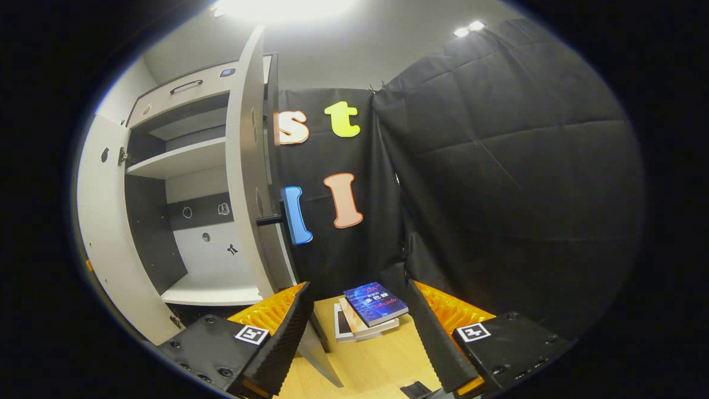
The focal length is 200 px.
**Question:** Which of the spot at (344, 151) or the spot at (302, 222) is the shorter distance from the camera? Use a full sentence.
**Answer:** Of the spot at (344, 151) and the spot at (302, 222), the camera is closer to the spot at (302, 222).

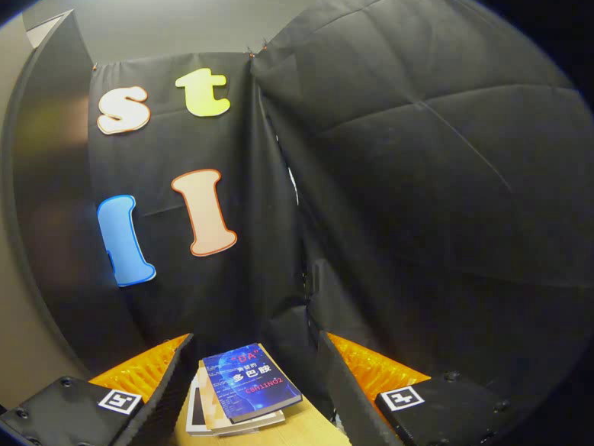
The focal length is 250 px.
**Question:** Which of the spot at (358, 224) or the spot at (250, 383) is the shorter distance from the camera? Use a full sentence.
**Answer:** Of the spot at (358, 224) and the spot at (250, 383), the camera is closer to the spot at (250, 383).

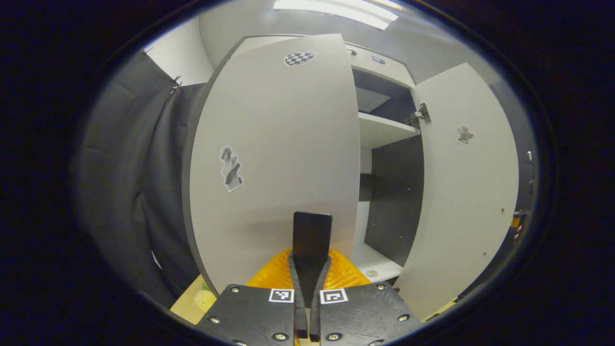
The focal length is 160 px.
**Question:** Which of the spot at (343, 109) or the spot at (408, 184) is the shorter distance from the camera? Use a full sentence.
**Answer:** Of the spot at (343, 109) and the spot at (408, 184), the camera is closer to the spot at (343, 109).

